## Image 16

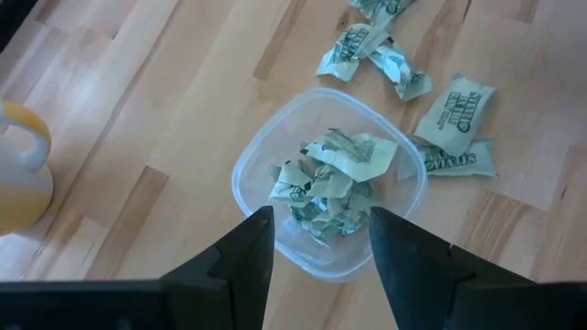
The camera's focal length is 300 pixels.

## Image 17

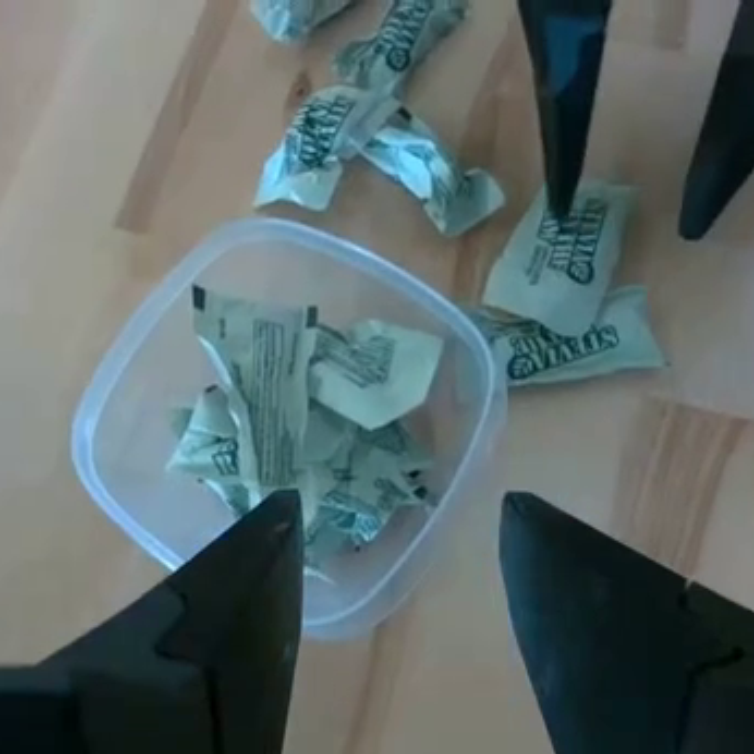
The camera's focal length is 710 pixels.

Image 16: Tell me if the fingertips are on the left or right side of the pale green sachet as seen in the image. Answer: left
